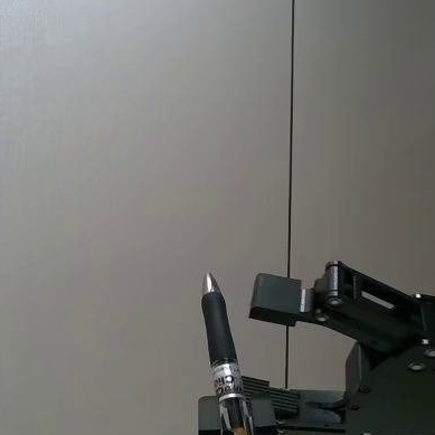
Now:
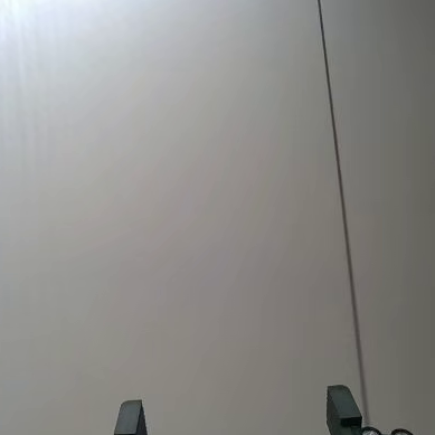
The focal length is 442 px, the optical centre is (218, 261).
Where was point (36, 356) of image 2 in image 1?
out of view
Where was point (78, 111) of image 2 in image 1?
[16, 16]
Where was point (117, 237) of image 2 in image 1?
[44, 161]
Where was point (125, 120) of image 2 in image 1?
[69, 37]
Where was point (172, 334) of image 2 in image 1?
[93, 274]
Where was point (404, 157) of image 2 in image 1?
[357, 139]
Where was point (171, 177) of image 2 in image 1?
[113, 109]
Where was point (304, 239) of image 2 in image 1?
[246, 201]
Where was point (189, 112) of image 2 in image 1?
[141, 45]
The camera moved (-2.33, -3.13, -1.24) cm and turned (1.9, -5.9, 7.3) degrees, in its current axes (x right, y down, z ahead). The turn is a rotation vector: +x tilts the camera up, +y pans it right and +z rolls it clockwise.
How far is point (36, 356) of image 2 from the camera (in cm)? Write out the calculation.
In image 1: out of view, so can't triangulate
Depth by eye: about 33.0 cm
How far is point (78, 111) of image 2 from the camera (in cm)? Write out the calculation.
In image 1: (16, 16)
Lens distortion: too large to triangulate
Depth by eye: about 35.8 cm
